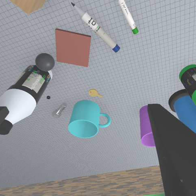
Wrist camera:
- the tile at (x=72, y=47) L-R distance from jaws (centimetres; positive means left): +7.9
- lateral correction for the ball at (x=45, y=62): left
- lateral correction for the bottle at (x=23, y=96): left
